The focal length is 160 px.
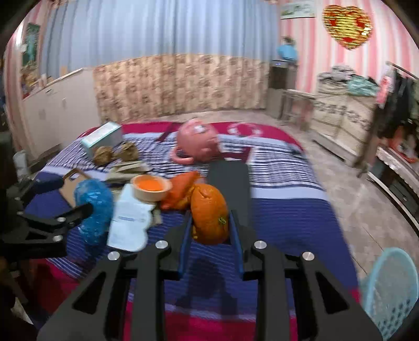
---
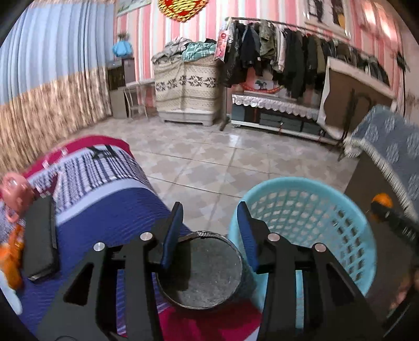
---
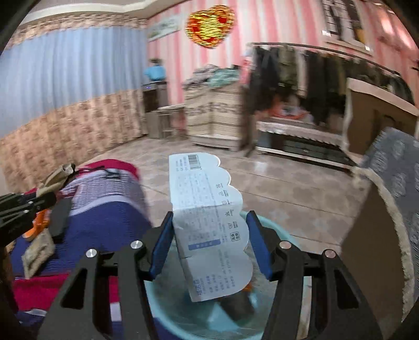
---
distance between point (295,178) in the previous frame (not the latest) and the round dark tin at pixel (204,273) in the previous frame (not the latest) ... 25.3cm
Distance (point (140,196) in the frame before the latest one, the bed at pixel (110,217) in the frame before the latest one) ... 6.2cm
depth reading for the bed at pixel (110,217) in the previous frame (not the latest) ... 18.1cm
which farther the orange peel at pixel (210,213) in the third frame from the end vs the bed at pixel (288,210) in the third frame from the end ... the bed
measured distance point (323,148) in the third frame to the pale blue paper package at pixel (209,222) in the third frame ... 188.0cm
